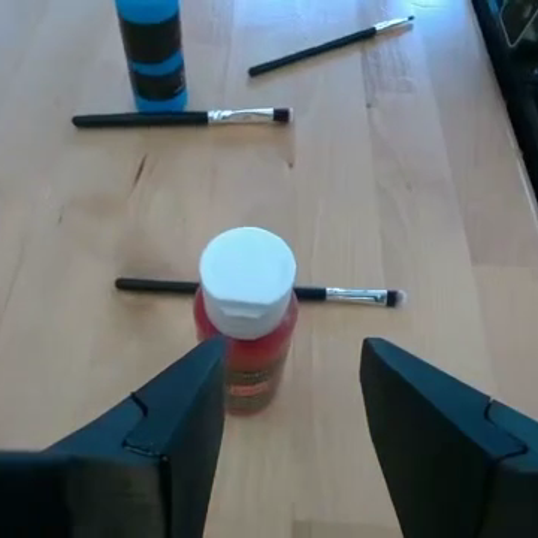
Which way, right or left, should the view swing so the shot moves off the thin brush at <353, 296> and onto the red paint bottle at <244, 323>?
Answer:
Left.
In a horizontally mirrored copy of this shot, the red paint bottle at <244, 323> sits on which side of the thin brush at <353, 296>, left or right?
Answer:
Right.
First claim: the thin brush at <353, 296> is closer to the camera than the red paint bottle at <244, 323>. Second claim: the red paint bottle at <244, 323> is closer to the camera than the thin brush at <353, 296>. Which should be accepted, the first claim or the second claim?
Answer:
The second claim.
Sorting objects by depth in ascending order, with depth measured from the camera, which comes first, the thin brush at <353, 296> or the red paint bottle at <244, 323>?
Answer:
The red paint bottle.
